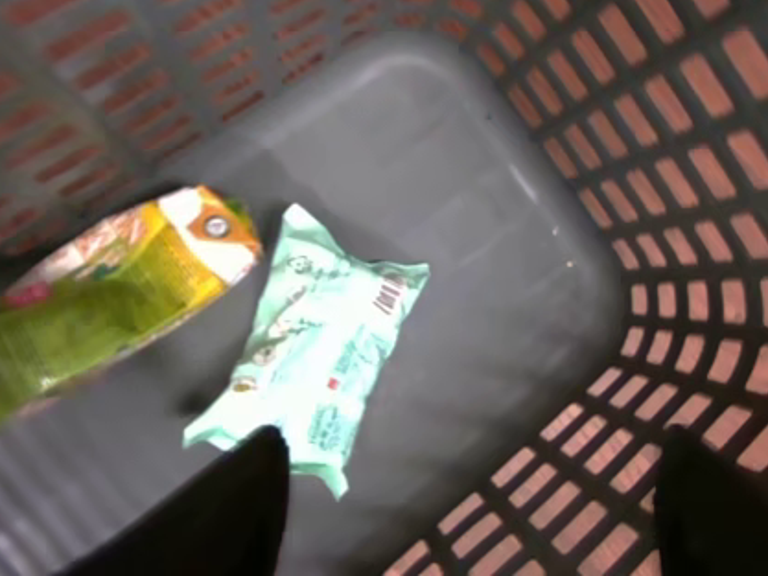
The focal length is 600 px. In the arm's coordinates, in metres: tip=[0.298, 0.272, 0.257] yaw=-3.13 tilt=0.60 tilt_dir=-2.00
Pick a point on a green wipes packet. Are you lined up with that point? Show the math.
Green wipes packet: at (337, 300)
Going straight down, the gripper lands at: (341, 345)
Error right in the image: about -0.002 m
Error up in the image: about 0.022 m
Image right, in the arm's axes = (cos(yaw), sin(yaw)) = (cos(-3.13), sin(-3.13)) = (-1.000, -0.012)
Image up, in the arm's axes = (-sin(yaw), cos(yaw)) = (0.012, -1.000)
Move = error right * image right + error up * image up = -0.002 * (-1.000, -0.012) + 0.022 * (0.012, -1.000) = (0.002, -0.022) m
Target = tip + move = (0.298, 0.272) + (0.002, -0.022) = (0.300, 0.250) m
Length of the move = sqrt(0.002^2 + (-0.022)^2) = 0.022 m
Lined up (within 0.02 m)? 0.022 >= 0.02, so no
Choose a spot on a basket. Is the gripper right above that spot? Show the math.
Basket: at (682, 118)
Going straight down, the gripper lands at: (341, 345)
Error right in the image: about 0.130 m
Error up in the image: about 0.099 m
Image right, in the arm's axes = (cos(yaw), sin(yaw)) = (cos(-3.13), sin(-3.13)) = (-1.000, -0.012)
Image up, in the arm's axes = (-sin(yaw), cos(yaw)) = (0.012, -1.000)
Move = error right * image right + error up * image up = 0.130 * (-1.000, -0.012) + 0.099 * (0.012, -1.000) = (-0.129, -0.101) m
Target = tip + move = (0.298, 0.272) + (-0.129, -0.101) = (0.169, 0.171) m
Length of the move = sqrt((-0.129)^2 + (-0.101)^2) = 0.164 m
Lined up (within 0.02 m)? 0.164 >= 0.02, so no
